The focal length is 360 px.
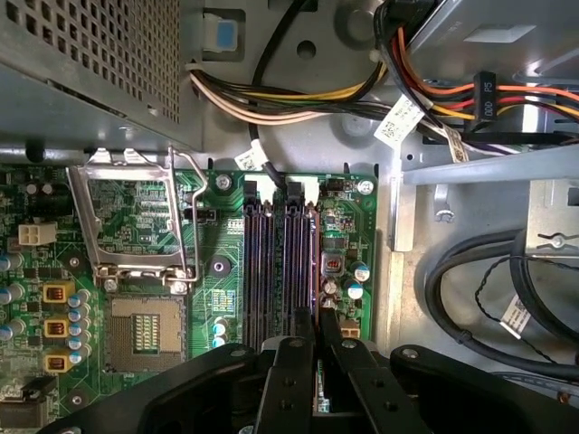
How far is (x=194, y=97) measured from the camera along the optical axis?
0.172 meters

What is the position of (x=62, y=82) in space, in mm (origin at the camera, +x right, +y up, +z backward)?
(-45, 28, -70)

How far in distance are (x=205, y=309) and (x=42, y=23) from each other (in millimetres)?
148

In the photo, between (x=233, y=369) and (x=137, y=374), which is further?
(x=137, y=374)

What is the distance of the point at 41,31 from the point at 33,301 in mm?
169

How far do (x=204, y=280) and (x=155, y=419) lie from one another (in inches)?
4.18

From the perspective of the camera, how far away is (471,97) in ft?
0.522

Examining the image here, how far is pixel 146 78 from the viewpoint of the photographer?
0.114 meters

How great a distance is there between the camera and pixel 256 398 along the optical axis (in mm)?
108

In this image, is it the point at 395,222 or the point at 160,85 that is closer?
the point at 160,85

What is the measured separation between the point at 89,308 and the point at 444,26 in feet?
0.667

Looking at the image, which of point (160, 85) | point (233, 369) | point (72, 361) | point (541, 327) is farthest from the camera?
point (541, 327)

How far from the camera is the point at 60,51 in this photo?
0.071 meters

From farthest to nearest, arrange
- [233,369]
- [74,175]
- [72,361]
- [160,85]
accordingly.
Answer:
[72,361] > [74,175] > [160,85] > [233,369]

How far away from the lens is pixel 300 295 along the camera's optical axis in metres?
0.178

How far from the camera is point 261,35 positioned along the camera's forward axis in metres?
0.185

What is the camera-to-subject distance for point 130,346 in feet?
0.612

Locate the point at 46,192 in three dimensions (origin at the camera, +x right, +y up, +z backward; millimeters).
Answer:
(-117, 14, -170)

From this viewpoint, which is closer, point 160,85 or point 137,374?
point 160,85

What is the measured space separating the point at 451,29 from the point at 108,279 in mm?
188

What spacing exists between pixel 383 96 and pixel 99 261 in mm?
166

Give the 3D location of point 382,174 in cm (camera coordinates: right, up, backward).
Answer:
(4.9, 2.5, -19.2)

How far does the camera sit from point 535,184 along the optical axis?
14.1cm
